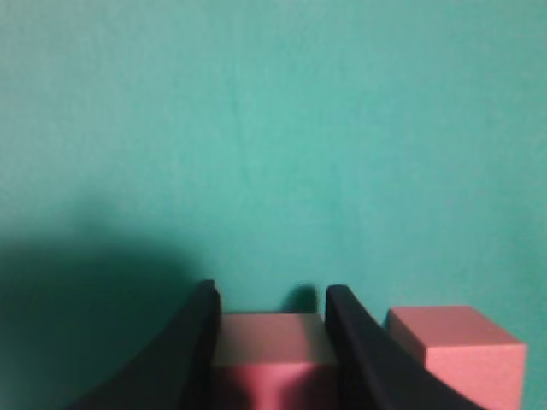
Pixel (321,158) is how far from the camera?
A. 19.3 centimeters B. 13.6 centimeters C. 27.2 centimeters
B
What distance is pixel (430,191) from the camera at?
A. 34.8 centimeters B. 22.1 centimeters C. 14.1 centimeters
C
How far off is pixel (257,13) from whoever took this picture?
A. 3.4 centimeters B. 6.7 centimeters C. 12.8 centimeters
C
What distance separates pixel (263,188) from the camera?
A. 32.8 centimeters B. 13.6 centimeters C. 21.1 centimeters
B
